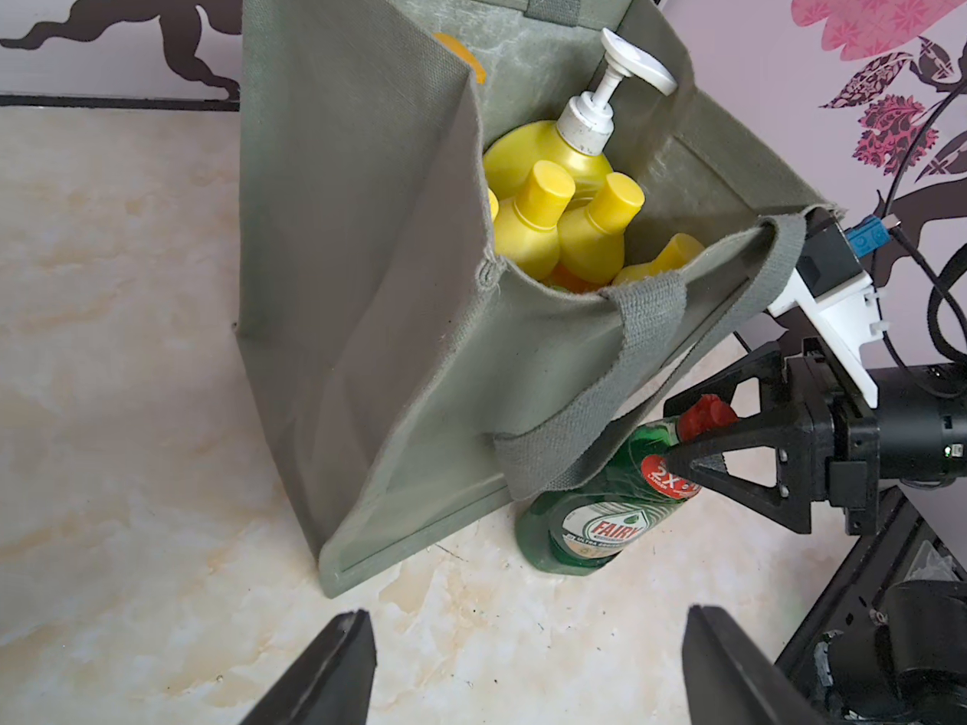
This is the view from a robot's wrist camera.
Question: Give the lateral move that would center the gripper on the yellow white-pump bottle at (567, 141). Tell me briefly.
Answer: About 1.1in right.

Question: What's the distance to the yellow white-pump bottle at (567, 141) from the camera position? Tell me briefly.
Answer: Estimated at 13.6in.

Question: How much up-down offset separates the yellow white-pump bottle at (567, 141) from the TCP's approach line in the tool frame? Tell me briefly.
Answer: Roughly 2.0in up.

